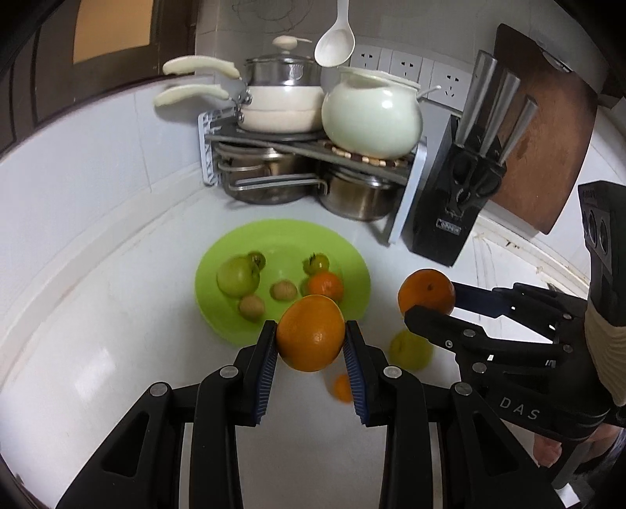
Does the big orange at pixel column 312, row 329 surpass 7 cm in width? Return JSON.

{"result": false}

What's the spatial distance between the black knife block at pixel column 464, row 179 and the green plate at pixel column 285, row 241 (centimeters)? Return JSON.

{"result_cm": 27.5}

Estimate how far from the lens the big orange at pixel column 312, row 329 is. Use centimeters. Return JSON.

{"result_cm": 9.9}

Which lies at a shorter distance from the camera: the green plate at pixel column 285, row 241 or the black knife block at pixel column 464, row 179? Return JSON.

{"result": "black knife block"}

